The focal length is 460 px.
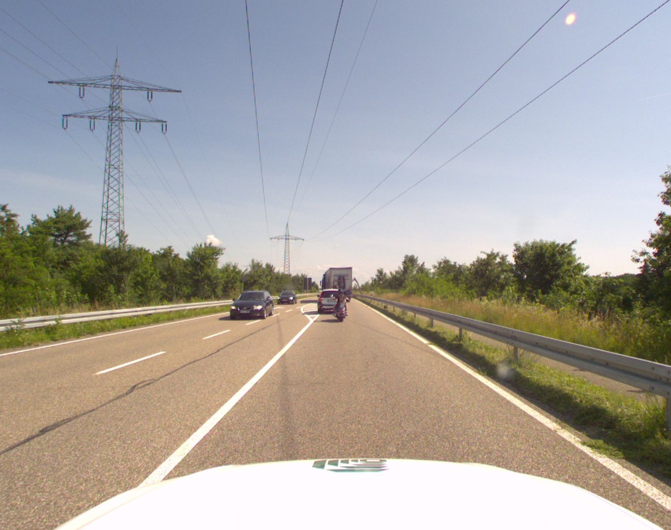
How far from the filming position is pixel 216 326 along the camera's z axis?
1884 centimetres

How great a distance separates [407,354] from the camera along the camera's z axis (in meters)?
10.1

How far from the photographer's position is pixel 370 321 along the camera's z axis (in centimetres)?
2035

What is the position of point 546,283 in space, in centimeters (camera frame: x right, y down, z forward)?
(1546, 137, 3304)

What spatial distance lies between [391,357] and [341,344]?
2752mm

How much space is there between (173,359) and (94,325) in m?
8.14

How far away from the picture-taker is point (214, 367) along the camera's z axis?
29.0 feet

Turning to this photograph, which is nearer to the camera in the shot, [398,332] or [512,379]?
[512,379]

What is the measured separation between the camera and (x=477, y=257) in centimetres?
5553

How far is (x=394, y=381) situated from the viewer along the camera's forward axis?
7.23 m

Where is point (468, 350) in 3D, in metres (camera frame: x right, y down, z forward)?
(3.01, 1.91, 10.15)

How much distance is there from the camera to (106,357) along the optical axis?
10.5 m

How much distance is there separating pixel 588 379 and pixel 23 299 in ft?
77.2

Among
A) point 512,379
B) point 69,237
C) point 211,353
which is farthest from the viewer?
point 69,237

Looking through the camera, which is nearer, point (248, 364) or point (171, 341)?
point (248, 364)

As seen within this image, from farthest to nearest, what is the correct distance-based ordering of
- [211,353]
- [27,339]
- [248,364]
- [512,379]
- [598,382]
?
[27,339]
[211,353]
[248,364]
[598,382]
[512,379]

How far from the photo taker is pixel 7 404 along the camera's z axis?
6.08 m

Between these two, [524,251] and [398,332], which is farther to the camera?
[524,251]

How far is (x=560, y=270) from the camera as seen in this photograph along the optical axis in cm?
3233

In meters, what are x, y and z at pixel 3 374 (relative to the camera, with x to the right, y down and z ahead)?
(-6.14, 2.01, 8.44)

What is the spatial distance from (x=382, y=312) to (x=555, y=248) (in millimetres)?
14777

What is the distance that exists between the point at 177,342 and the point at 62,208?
55.3 meters

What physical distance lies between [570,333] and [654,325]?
80.4 inches
